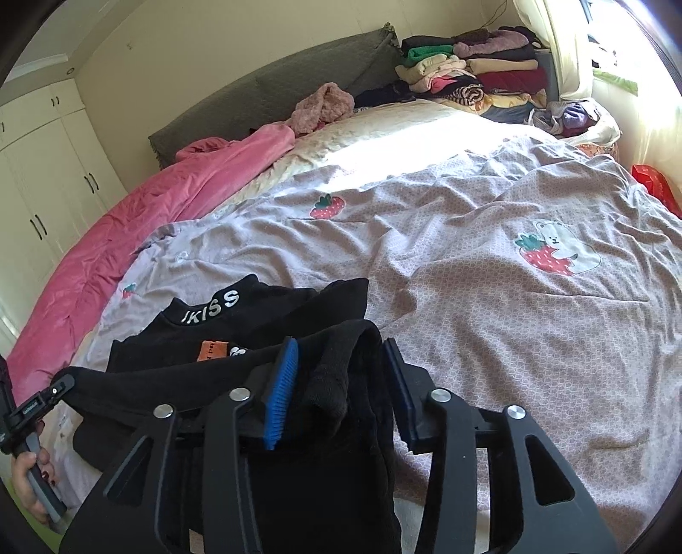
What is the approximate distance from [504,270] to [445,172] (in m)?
0.225

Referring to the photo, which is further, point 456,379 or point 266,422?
point 456,379

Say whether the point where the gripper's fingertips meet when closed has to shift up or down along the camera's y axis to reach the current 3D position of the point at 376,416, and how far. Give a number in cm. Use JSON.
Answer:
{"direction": "down", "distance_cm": 3.5}

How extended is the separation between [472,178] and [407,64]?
5.298ft

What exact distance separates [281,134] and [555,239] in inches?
42.59

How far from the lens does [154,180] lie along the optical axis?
33.57 inches

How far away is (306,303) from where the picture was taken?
218 mm

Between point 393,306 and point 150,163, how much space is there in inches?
108.34

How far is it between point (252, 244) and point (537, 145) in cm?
53.3

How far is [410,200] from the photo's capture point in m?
0.319

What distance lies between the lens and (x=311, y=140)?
3.504 ft

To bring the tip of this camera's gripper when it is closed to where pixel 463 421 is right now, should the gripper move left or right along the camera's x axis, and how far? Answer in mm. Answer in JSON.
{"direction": "right", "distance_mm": 35}

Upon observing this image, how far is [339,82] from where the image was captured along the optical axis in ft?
4.748

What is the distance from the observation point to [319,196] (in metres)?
0.415

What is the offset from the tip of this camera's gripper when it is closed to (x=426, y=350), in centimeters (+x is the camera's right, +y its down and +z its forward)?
(5.9, 1.3, 4.1)

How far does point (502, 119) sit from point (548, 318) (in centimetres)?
146.0

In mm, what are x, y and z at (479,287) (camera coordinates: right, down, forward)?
(111, 6, 186)

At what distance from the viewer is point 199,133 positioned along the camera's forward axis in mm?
1633

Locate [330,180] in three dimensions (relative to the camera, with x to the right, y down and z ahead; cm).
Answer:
(-1.6, -18.6, 46.6)

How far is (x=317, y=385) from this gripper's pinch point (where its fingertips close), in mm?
27

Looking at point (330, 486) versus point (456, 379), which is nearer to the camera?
point (330, 486)

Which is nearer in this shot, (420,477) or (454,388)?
(420,477)

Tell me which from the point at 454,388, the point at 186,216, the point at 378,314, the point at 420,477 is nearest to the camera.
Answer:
the point at 420,477

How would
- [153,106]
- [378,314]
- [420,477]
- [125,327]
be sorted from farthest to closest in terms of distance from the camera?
[153,106] → [125,327] → [378,314] → [420,477]

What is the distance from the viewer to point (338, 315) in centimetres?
19.4

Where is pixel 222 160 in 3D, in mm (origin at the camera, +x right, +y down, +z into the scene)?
(-439, -449, 843)

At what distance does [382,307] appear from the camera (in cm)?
21.0
